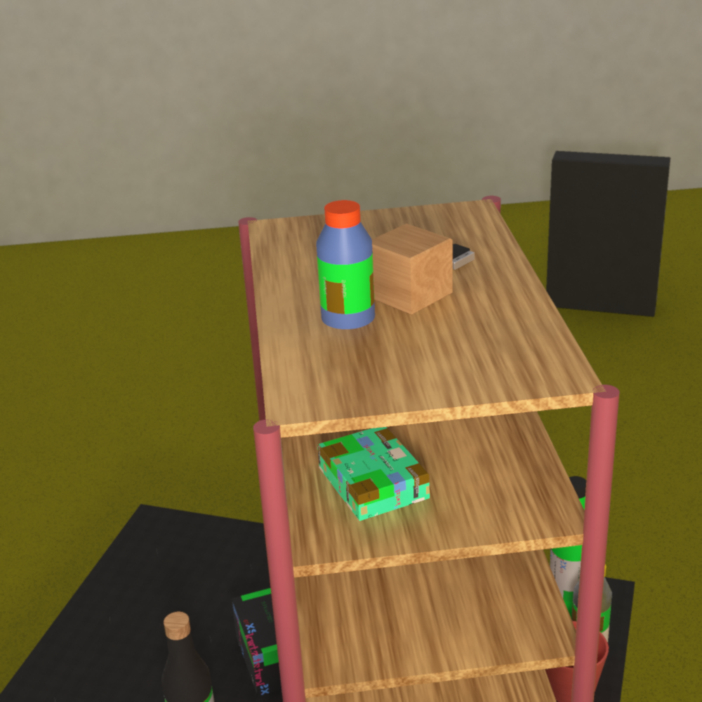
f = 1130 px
> What's the distance to the cube at (411, 268) from the camera position? Tell me briefly.
The camera depth at the cube at (411, 268) is 0.973 m.
> What's the distance to pixel (571, 539) from the camera position? Tell me briefly.
The camera depth at pixel (571, 539) is 0.942 m.
> What's the distance to the box at (373, 472) from the camera position? Tell me briefly.
The camera depth at the box at (373, 472) is 0.984 m.
> What's the distance to pixel (5, 605) from the camera position? Tell me briefly.
The camera depth at pixel (5, 605) is 2.674 m.
